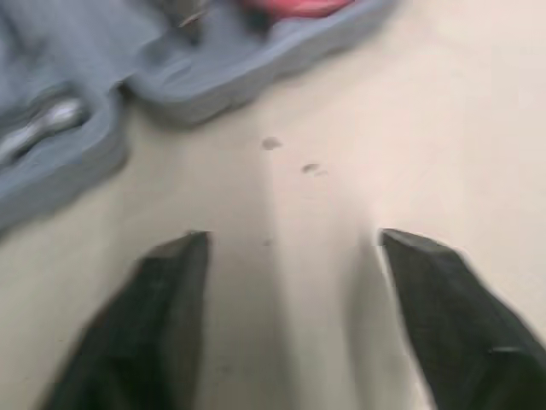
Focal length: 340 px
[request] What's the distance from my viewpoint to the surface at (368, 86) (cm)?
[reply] 13.3cm
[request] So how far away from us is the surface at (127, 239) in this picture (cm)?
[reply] 10.8cm
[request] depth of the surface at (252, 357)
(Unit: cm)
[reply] 9.4cm
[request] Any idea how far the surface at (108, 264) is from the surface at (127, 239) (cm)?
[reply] 0.9cm
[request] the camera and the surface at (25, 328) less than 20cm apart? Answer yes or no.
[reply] yes
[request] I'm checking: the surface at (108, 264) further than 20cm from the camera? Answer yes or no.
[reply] no
